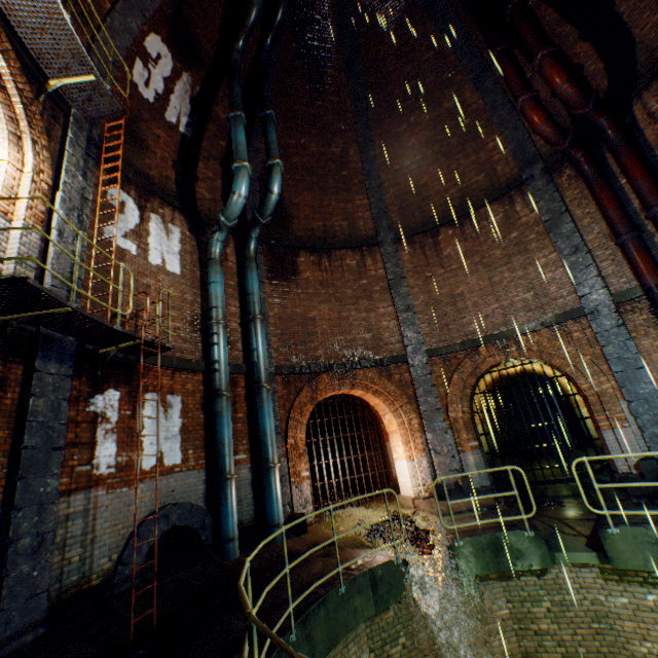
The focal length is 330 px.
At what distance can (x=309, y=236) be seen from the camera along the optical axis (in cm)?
1324

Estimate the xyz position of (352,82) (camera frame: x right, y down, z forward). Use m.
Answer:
(0.92, -9.75, 13.03)

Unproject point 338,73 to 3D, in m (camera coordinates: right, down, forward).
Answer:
(0.39, -10.07, 12.97)

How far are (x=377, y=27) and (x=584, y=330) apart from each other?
1291 centimetres

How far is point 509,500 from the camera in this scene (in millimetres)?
9750

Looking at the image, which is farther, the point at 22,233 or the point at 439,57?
the point at 439,57

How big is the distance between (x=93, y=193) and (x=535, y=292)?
496 inches

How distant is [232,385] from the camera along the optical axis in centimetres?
944

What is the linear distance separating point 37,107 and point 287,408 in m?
8.80

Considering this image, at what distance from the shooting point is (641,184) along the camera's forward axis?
8219mm

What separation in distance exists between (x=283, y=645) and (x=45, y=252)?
7.02 m

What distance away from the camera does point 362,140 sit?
1368 centimetres

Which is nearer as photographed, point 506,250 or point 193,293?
point 193,293

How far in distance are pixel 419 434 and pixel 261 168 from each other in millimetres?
11406

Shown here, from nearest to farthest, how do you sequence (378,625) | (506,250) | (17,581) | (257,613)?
1. (17,581)
2. (257,613)
3. (378,625)
4. (506,250)

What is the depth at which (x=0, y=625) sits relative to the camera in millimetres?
4047

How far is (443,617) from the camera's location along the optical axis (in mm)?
6672

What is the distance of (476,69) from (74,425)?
623 inches

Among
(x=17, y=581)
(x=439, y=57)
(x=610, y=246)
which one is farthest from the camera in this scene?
(x=439, y=57)

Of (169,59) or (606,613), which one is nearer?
(606,613)

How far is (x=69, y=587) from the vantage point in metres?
5.12

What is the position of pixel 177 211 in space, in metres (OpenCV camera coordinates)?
(-4.59, -3.57, 9.97)

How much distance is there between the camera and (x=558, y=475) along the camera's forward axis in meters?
13.0
